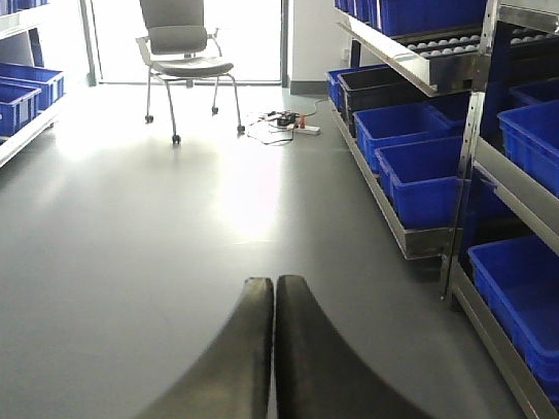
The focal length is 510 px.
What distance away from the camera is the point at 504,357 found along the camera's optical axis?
1281 millimetres

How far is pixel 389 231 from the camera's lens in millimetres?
2130

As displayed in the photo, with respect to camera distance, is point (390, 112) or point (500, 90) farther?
point (390, 112)

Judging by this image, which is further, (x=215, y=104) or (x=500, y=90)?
(x=215, y=104)

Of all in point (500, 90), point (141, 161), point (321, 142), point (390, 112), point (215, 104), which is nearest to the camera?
point (500, 90)

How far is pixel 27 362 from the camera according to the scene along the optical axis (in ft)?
4.76

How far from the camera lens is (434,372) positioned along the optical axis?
1423 mm

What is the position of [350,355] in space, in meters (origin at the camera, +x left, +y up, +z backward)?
(-0.011, -0.024, -0.084)

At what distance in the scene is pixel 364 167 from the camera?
226.1cm

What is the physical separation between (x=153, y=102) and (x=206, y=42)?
2.439 feet

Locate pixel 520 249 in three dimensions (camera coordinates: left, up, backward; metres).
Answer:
(-0.661, -0.110, -1.424)

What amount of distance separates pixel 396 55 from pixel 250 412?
1.81 meters

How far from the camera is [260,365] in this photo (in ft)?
0.27

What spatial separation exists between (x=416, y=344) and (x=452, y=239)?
1.123ft

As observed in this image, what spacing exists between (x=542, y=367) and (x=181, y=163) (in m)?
2.13

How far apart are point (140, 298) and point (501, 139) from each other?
4.006ft

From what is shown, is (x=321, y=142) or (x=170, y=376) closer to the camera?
(x=170, y=376)

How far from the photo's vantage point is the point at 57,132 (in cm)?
328.6

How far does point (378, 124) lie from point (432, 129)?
0.896ft

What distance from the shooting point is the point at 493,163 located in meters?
1.33

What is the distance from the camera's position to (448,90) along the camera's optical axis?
1.46 m

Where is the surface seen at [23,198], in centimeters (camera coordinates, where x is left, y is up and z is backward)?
(121.0, 5.4, -241.3)

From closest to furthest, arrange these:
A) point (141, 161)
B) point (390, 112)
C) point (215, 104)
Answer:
point (390, 112) → point (141, 161) → point (215, 104)
